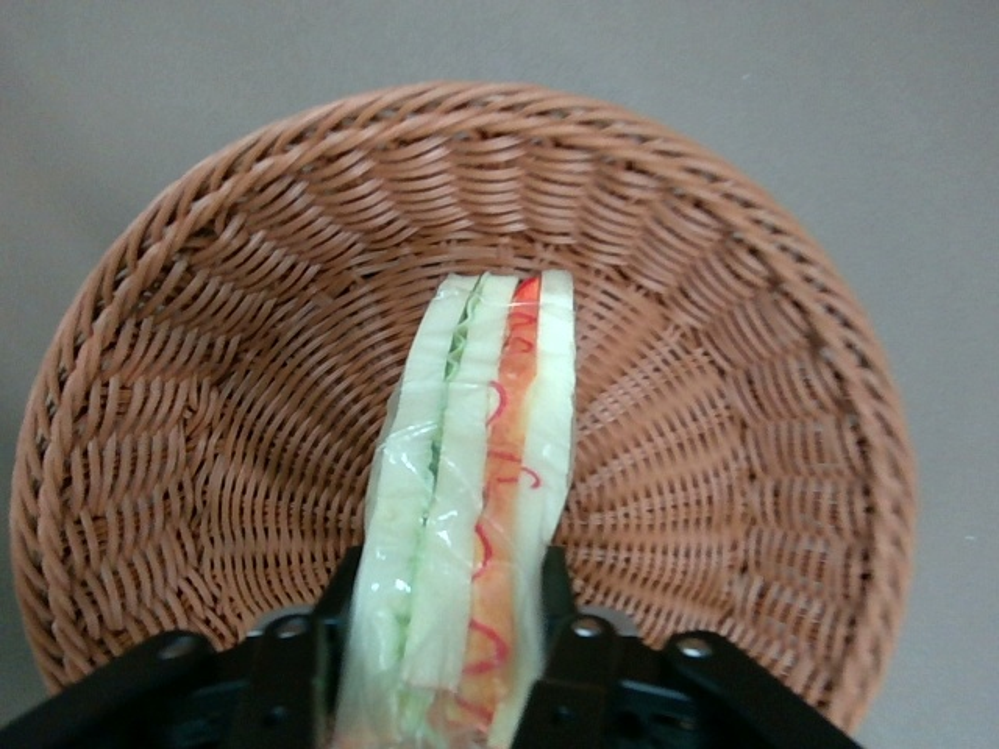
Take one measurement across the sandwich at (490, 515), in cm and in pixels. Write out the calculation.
True size ≈ 4.7 cm
Opposite edges: (368, 497), (556, 525)
Apparent size = √((556 − 368)² + (525 − 497)²) = 190 px
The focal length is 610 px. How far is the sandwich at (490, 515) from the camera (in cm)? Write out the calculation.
Depth = focal length × true size / apparent size = 610 × 4.7 / 190 = 15.1 cm
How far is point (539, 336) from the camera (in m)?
0.175
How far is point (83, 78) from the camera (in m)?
0.227
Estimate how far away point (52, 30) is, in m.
0.225
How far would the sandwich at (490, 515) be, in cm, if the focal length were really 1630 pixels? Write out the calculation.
Depth = focal length × true size / apparent size = 1630 × 4.7 / 190 = 40.3 cm
